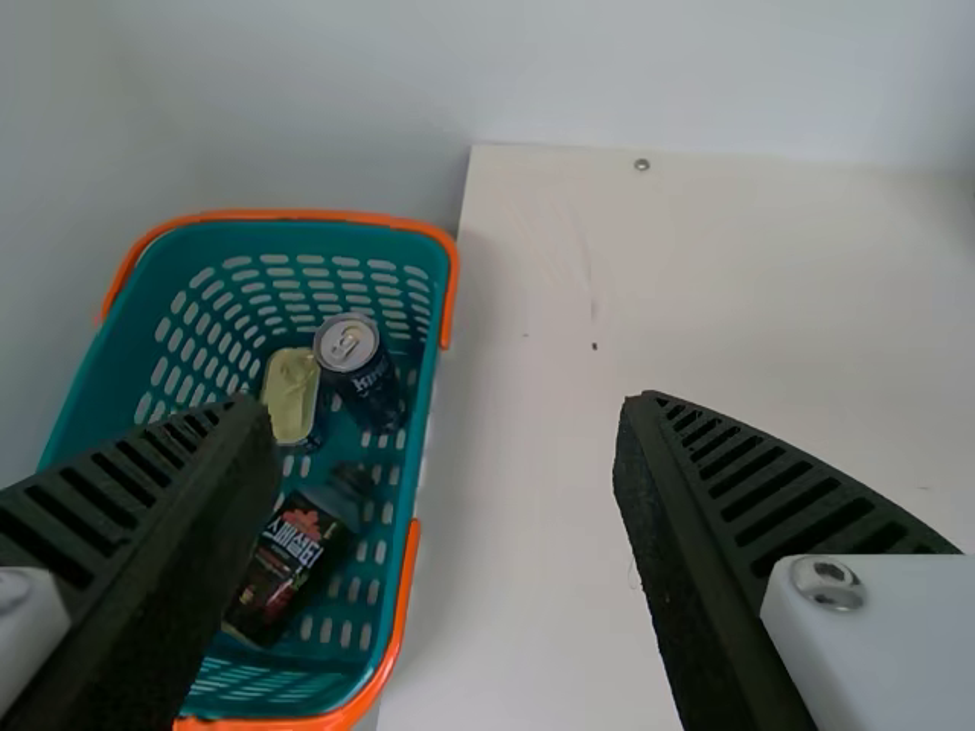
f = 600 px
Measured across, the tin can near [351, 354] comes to 5.3 centimetres.
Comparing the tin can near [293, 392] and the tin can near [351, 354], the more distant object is the tin can near [293, 392].
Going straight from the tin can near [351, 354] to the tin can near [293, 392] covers 13.1 centimetres.
